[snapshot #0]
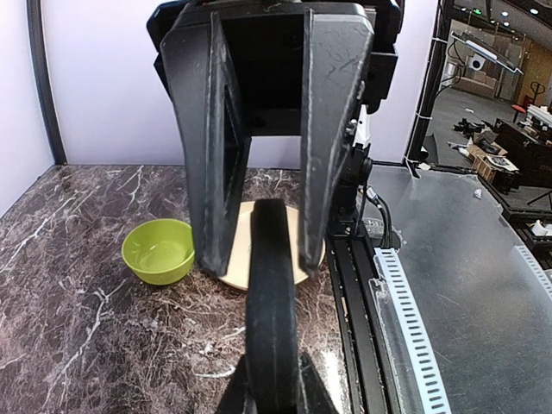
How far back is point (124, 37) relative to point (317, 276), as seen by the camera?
13.2cm

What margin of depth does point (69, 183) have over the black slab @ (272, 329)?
54.3cm

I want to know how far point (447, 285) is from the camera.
41.9cm

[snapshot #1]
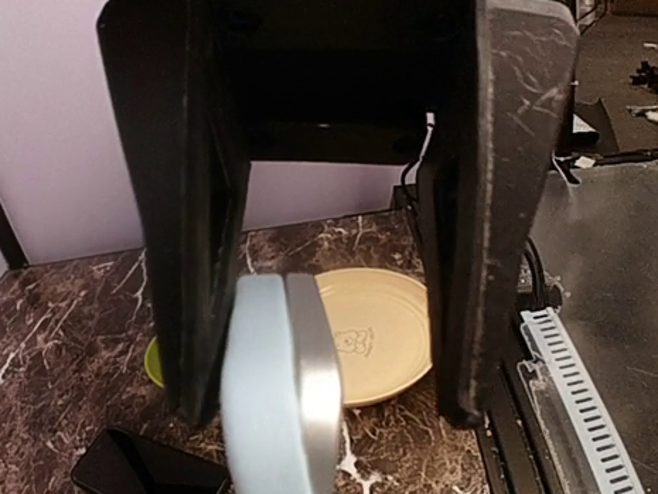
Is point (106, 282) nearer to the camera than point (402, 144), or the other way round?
point (402, 144)

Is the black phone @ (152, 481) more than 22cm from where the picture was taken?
yes

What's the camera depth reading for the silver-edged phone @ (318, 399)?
7.2cm

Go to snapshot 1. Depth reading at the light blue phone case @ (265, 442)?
6.4cm

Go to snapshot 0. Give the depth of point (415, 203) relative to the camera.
60.9cm

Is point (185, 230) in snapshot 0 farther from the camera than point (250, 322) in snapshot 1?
yes

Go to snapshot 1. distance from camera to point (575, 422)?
37.4cm

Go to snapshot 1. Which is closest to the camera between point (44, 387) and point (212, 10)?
point (212, 10)

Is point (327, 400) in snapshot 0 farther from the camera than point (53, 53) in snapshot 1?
no

